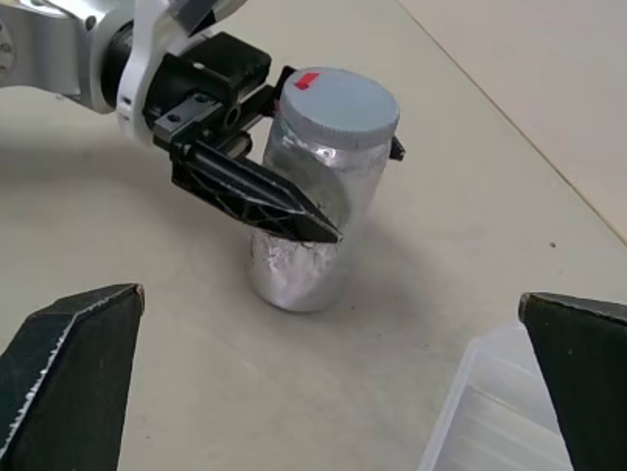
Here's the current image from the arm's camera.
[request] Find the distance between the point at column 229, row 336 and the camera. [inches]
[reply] 10.9
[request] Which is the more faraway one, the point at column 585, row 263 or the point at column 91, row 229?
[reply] point at column 585, row 263
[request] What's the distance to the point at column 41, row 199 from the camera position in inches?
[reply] 12.4
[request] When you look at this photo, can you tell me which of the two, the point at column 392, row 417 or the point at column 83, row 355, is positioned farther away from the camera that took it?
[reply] point at column 392, row 417
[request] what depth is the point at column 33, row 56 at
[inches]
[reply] 11.2
